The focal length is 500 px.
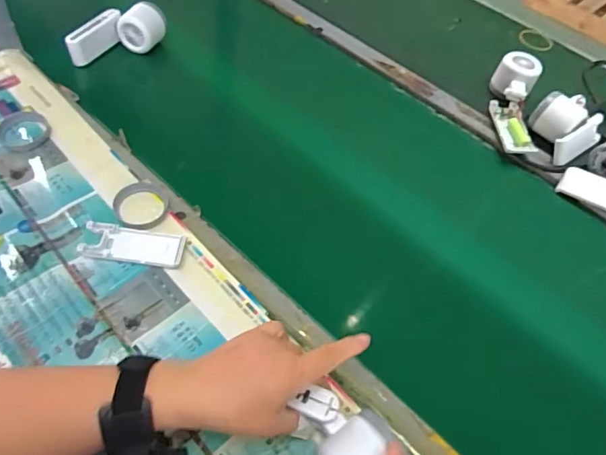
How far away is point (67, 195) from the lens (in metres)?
0.556

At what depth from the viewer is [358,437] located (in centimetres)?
38.4

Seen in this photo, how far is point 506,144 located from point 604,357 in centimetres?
30.3

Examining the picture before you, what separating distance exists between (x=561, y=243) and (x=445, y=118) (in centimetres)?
24.4

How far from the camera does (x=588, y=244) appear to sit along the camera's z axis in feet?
2.118

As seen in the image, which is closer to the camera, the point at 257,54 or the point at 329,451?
the point at 329,451

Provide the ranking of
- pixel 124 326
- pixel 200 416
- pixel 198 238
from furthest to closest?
1. pixel 198 238
2. pixel 124 326
3. pixel 200 416

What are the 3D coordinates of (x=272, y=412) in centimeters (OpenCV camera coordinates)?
(-2.3, 13.5, 36.7)

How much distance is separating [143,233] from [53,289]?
10.5 centimetres

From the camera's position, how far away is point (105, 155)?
59.3 centimetres

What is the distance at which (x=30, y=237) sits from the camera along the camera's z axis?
512mm

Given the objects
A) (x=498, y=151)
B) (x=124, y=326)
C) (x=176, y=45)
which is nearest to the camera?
(x=124, y=326)

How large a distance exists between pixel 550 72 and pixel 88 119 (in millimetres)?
772

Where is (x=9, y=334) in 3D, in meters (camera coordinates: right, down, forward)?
(-0.270, 0.098, 0.448)

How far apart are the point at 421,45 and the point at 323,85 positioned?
24.0 cm

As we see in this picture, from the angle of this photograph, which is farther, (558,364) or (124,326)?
(558,364)

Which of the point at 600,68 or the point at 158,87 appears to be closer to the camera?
the point at 158,87

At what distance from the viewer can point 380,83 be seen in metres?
0.786

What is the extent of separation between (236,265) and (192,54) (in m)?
0.425

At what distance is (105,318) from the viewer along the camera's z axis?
18.70 inches

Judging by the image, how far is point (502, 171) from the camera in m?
0.702

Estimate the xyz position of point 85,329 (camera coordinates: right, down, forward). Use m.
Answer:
(-0.205, 0.096, 0.463)

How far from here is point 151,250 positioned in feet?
1.713
